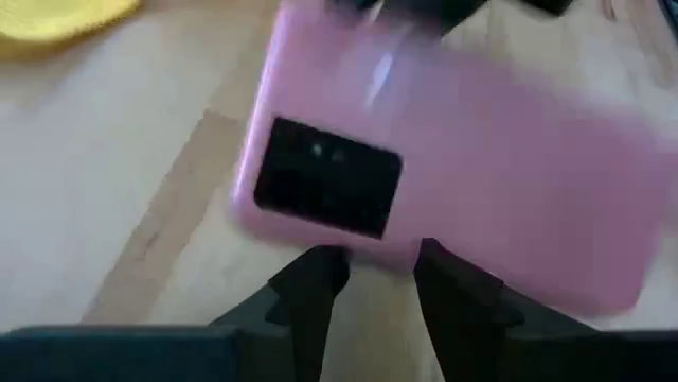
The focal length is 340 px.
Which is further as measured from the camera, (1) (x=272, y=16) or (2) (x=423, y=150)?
(1) (x=272, y=16)

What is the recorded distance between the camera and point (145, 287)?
0.267 feet

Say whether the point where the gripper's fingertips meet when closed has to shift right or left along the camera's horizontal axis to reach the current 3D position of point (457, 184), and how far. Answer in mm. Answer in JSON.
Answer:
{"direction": "right", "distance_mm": 26}

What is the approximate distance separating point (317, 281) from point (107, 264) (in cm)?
5.1

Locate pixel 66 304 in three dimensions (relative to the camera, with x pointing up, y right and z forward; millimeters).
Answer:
(-24, -62, 76)

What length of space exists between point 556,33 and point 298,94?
0.15 m

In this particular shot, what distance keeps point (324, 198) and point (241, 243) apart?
26mm

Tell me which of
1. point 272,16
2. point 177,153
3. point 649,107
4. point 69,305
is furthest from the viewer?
point 649,107

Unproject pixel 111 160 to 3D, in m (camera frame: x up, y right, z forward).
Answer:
(0.009, -0.062, 0.092)

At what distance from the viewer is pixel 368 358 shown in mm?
88

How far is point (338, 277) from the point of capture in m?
0.10

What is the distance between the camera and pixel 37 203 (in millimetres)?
83

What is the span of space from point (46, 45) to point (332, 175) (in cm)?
9.5

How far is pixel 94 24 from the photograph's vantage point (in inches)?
4.28

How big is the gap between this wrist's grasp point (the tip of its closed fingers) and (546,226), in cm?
5.7

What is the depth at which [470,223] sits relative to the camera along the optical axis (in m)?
0.11

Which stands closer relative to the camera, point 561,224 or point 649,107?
point 561,224

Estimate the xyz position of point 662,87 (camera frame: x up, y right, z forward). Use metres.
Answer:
(0.057, 0.169, 0.179)

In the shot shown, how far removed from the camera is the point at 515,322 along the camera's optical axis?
0.193 feet

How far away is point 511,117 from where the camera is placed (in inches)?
4.32

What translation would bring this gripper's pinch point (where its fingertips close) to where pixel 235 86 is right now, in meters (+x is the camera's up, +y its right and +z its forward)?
(0.055, -0.045, 0.003)

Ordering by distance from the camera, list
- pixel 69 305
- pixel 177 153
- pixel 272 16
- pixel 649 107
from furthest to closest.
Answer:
pixel 649 107
pixel 272 16
pixel 177 153
pixel 69 305

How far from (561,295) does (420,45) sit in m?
0.09

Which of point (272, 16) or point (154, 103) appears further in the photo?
point (272, 16)

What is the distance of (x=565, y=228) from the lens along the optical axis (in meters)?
0.11

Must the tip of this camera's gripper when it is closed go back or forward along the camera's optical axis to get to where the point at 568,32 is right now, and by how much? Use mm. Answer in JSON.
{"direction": "forward", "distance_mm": 70}

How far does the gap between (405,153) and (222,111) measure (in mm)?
58
